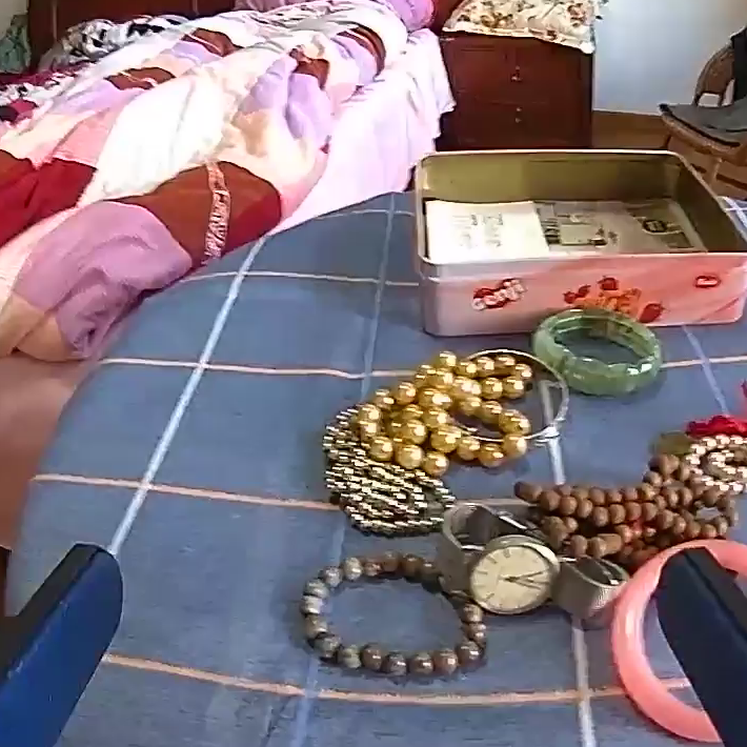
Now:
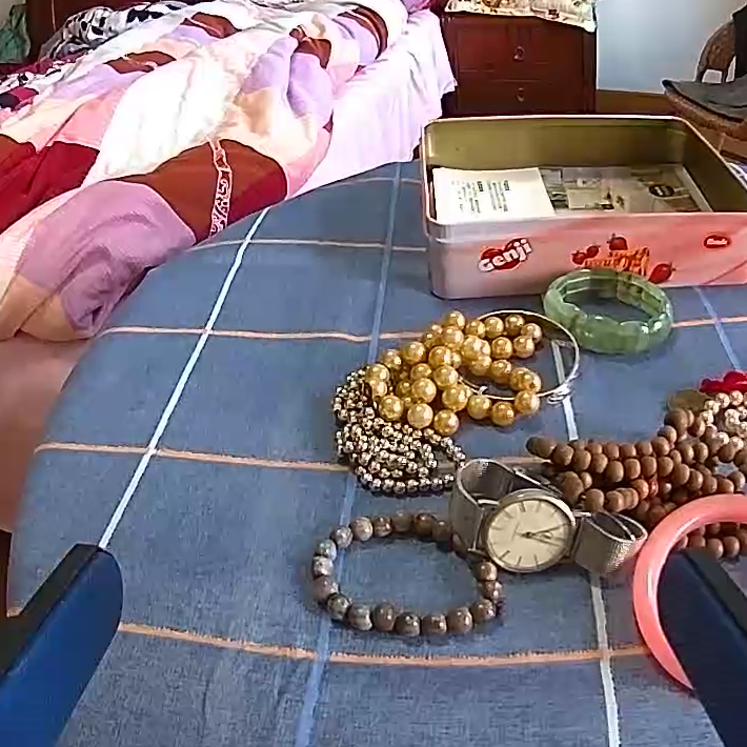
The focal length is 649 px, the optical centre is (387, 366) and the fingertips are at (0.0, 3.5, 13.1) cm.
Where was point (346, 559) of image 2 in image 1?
[335, 598]
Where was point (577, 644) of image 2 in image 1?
[557, 685]
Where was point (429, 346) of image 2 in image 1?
[420, 388]
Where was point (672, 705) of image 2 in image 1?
[648, 744]
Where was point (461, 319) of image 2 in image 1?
[451, 359]
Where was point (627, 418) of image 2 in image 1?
[613, 462]
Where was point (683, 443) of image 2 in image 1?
[667, 488]
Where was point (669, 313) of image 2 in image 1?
[658, 353]
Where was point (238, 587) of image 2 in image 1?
[230, 624]
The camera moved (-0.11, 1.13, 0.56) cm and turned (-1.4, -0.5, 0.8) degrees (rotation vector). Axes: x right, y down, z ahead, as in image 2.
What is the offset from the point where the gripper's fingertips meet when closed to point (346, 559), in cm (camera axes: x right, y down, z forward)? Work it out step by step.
In image 1: (335, 598)
Lens distortion: too large to triangulate
Depth ≈ 22.8 cm
Right of the camera ≈ -1.5 cm
Down from the camera ≈ 7.0 cm
From the fingertips = (right, down, depth) − fingertips = (-1.5, 7.0, 22.8) − (0.0, 3.5, 13.1) = (-1.5, 3.5, 9.7) cm
Between the fingers? no
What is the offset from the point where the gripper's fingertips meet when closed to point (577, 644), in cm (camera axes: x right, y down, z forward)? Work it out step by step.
In image 1: (557, 685)
Lens distortion: too large to triangulate
Depth ≈ 19.0 cm
Right of the camera ≈ 6.1 cm
Down from the camera ≈ 9.0 cm
From the fingertips = (right, down, depth) − fingertips = (6.1, 9.0, 19.0) − (0.0, 3.5, 13.1) = (6.1, 5.5, 5.9) cm
Between the fingers? no
